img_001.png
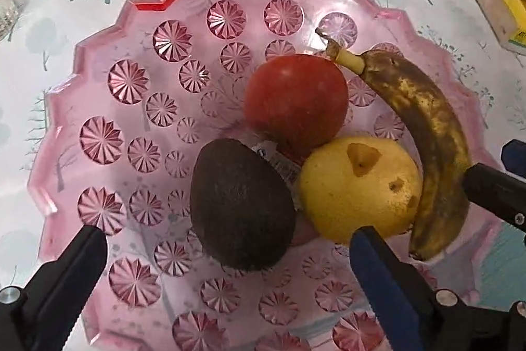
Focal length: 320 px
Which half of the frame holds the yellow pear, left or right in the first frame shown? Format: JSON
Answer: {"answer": "right"}
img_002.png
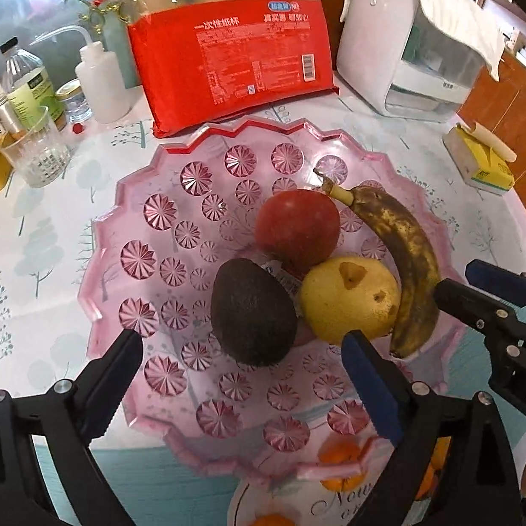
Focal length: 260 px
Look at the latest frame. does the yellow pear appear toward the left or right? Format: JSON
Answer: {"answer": "right"}
